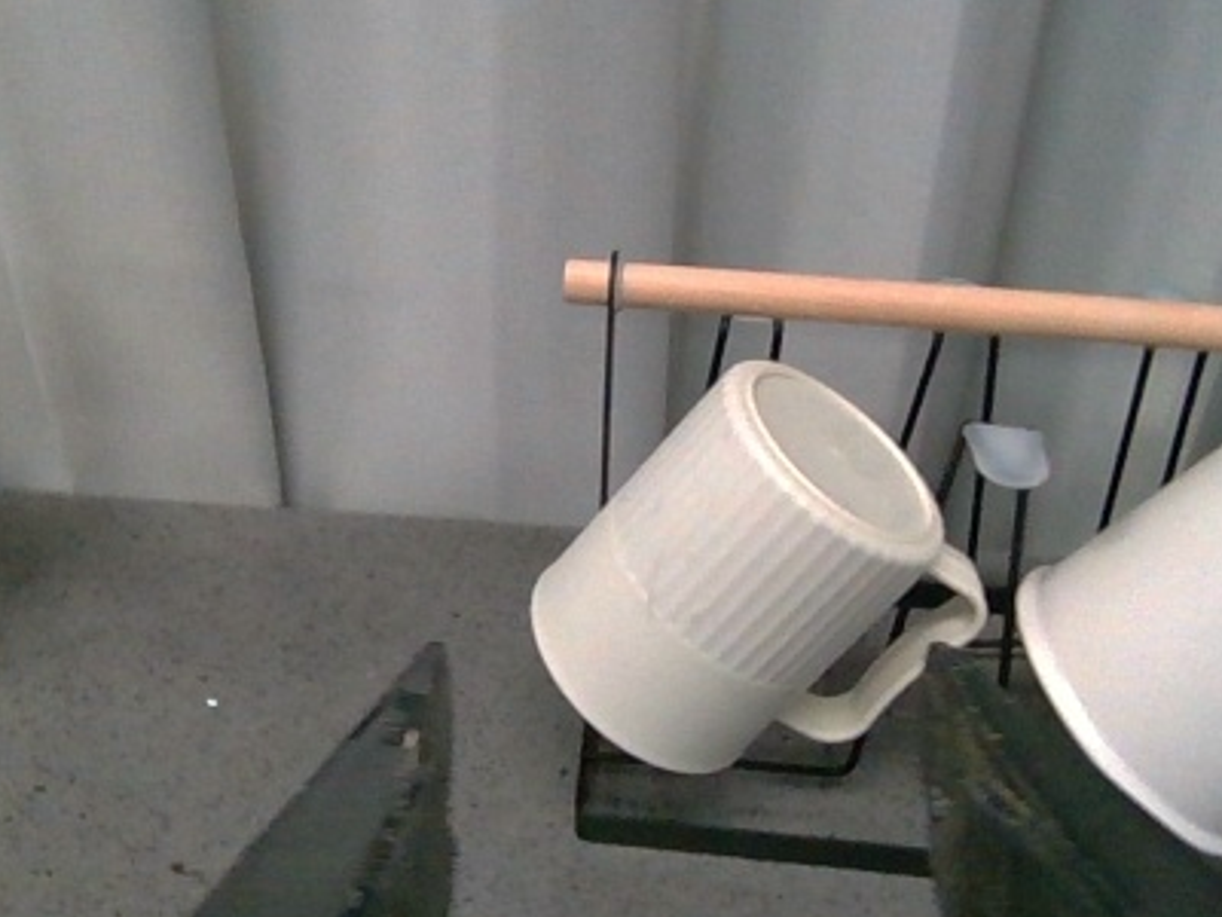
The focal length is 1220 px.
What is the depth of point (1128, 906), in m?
0.069
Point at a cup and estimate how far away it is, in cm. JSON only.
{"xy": [777, 524], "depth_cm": 30.3}
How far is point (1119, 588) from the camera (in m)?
0.324
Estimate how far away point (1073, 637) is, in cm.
32.9
